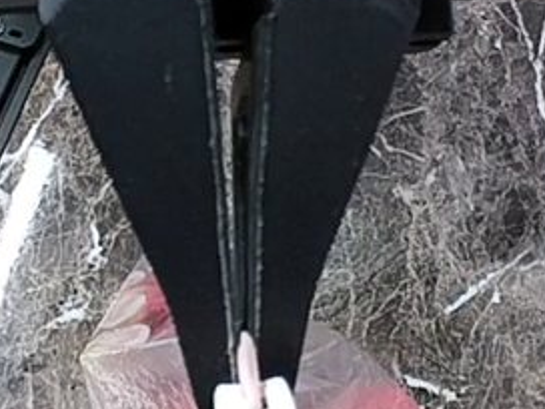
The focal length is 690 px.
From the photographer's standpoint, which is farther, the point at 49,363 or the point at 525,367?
the point at 525,367

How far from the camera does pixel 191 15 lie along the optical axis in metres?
0.08

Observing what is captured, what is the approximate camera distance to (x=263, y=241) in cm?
9.0

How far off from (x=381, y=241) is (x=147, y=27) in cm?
40.6

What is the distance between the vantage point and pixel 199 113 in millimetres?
83

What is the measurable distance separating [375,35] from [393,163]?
420 mm

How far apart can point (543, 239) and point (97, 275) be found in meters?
0.32

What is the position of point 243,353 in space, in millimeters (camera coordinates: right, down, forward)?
(-4, 21, 95)

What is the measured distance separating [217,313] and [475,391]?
394 mm

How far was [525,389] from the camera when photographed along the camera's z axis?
446 mm

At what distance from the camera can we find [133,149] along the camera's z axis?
0.276ft

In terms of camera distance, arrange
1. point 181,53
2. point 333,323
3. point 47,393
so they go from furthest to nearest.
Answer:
point 333,323
point 47,393
point 181,53

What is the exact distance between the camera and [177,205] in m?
0.09

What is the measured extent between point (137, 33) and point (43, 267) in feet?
1.23

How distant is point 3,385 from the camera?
15.49 inches

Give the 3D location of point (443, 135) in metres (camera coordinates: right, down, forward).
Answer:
(0.130, -0.051, 0.510)

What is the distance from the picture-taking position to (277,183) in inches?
3.46

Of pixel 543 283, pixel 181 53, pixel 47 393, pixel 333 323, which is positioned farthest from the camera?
pixel 543 283

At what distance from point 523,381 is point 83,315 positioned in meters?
0.30

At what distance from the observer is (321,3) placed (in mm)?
79

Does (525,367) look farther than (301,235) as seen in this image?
Yes

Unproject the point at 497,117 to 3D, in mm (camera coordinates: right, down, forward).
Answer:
(180, -66, 525)

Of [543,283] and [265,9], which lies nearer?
[265,9]
